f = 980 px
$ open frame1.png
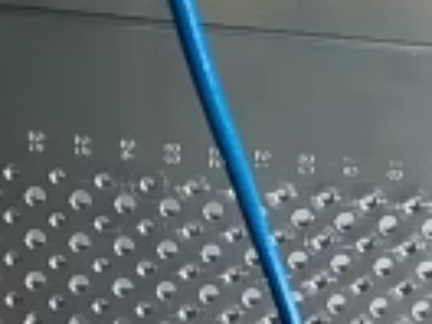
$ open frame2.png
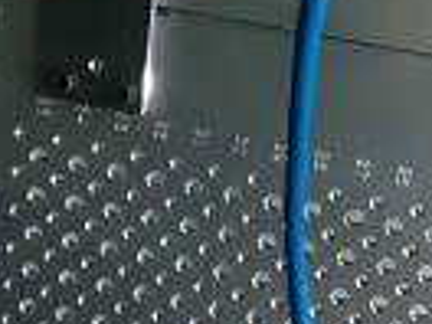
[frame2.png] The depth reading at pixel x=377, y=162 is forty-six centimetres.
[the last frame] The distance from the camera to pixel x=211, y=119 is forty-eight centimetres.
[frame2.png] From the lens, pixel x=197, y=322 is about fifty centimetres away.
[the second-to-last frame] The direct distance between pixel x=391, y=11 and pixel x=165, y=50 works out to ten centimetres.
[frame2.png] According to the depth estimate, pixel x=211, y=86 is forty-seven centimetres from the camera.
